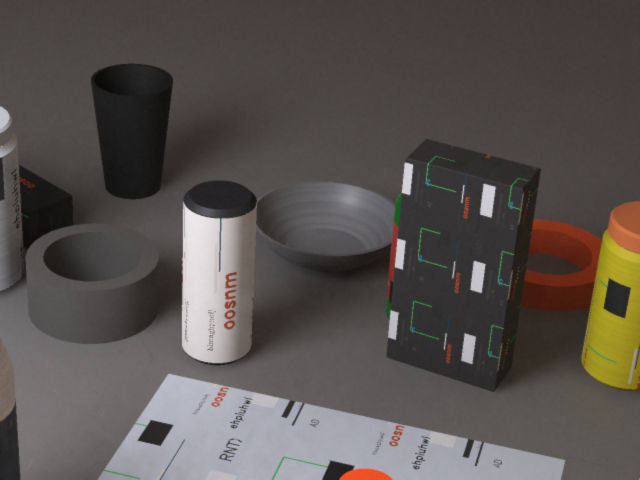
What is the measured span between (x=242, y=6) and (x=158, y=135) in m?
0.502

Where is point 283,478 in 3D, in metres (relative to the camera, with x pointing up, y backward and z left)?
(-0.162, -0.978, 0.025)

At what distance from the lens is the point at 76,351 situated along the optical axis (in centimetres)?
109.5

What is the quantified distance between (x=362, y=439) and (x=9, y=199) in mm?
338

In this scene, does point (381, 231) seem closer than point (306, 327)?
No

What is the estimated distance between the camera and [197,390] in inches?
41.74

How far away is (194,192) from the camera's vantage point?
104.3cm

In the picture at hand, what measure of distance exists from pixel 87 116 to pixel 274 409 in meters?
0.518

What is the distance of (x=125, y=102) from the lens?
49.20 inches

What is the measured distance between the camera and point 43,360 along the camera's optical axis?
3.552ft

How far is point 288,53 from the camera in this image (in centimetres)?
162.6

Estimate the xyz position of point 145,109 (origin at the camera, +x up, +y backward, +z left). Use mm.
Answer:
(114, -1258, 152)

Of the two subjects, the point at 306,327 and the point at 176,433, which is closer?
the point at 176,433

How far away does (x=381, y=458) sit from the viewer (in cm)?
100.3

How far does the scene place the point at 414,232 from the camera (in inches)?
41.31

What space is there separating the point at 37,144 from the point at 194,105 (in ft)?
0.589

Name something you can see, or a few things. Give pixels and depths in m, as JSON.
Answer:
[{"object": "can", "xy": [218, 271], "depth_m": 1.044}]

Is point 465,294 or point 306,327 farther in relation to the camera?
point 306,327
